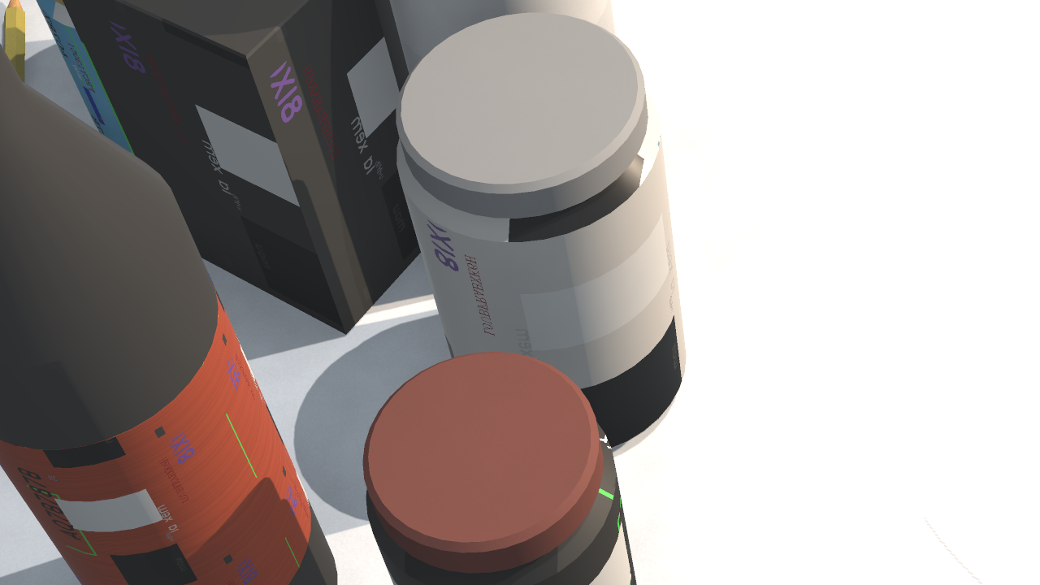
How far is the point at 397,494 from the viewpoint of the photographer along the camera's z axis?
1.564 ft

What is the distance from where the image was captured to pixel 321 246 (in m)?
0.629

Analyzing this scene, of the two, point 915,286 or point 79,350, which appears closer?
point 79,350

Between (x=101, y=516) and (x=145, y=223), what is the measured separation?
0.309 feet

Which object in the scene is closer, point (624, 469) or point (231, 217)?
point (624, 469)

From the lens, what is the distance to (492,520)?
0.467 meters

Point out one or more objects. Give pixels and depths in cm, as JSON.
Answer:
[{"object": "jar", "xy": [494, 479], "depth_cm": 47.5}]

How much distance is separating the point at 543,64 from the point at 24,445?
192mm

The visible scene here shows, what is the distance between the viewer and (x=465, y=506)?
0.471 metres

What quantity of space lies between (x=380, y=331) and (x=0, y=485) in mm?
151

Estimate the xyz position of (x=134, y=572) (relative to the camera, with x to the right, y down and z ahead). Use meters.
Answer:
(-0.113, 0.082, 0.513)

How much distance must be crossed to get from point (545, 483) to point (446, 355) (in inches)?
7.38

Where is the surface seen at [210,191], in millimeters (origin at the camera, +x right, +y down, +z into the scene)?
(-114, -37, 648)

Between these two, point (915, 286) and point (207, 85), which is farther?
point (915, 286)

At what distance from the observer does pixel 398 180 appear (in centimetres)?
65.4

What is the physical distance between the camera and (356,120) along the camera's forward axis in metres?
0.616

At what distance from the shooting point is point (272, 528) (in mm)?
536

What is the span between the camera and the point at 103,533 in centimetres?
49.7
